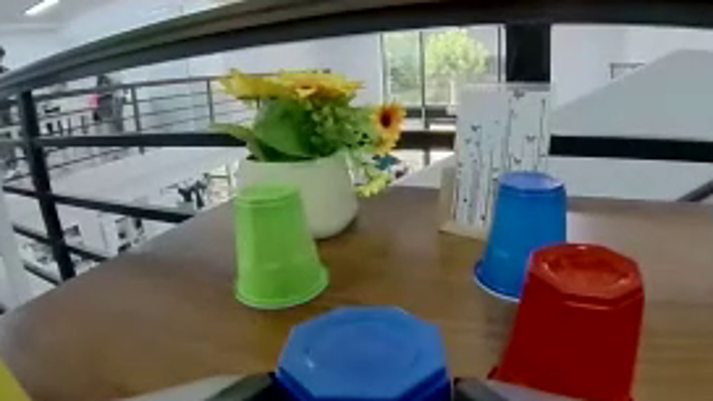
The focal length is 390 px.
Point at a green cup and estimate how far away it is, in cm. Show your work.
Position in the image: (281, 271)
Opposite edges: (238, 247), (314, 244)
Size in pixels = sqrt((314 - 238)^2 + (247 - 244)^2) = 76 px
Actual size ≈ 5.4 cm
Depth = focal length * actual size / size in pixels = 390 * 5.4 / 76 = 27.7 cm
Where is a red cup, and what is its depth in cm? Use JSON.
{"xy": [572, 342], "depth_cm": 13.2}
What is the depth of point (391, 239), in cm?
37.0
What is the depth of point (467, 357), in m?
0.207
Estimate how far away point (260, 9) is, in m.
0.601
